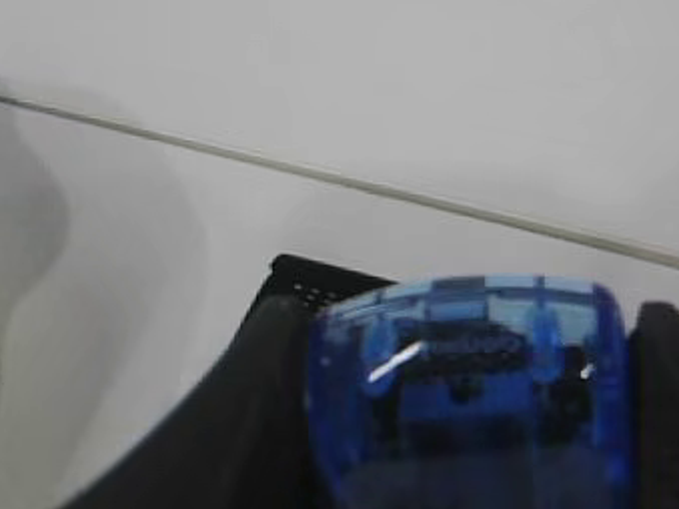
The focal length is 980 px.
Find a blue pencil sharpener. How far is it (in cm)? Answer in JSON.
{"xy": [469, 431], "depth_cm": 10.5}
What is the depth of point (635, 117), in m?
0.320
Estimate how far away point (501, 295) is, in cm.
11.0
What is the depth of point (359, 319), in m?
0.111
